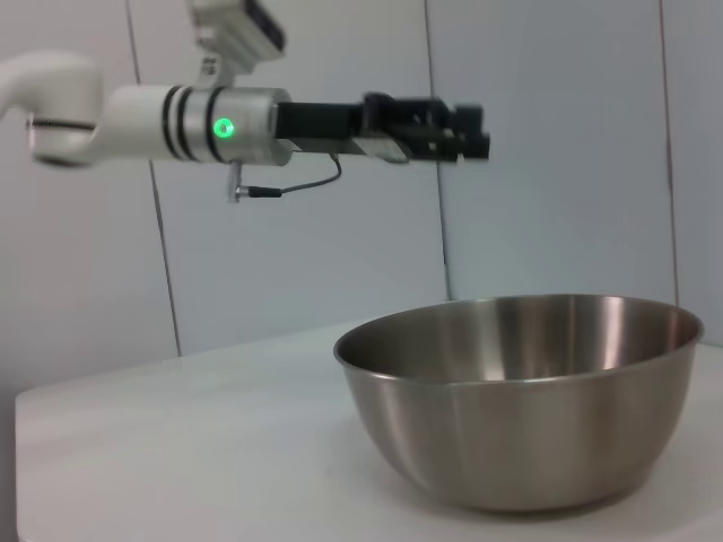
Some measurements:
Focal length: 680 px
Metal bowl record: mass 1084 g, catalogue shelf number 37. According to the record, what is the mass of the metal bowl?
1084 g

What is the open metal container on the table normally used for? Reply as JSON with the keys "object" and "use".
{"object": "metal bowl", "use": "holding or mixing food ingredients"}

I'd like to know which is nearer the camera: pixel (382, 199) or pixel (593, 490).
Pixel (593, 490) is closer.

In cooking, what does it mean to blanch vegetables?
It means boiling them briefly and then cooling them quickly, usually in ice water.

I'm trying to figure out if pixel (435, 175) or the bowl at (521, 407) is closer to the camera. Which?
It's the bowl at (521, 407).

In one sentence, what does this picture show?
It shows a white robot arm with a black gripper extended over a white table that holds a metal bowl.

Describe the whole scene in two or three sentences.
A shiny metal bowl sits on a white tabletop on the right side of the view. At the upper left, a white robot arm with a glowing green ring light and a black gripper reaches across above the table. Pale grey panels with dark vertical seams form the background.

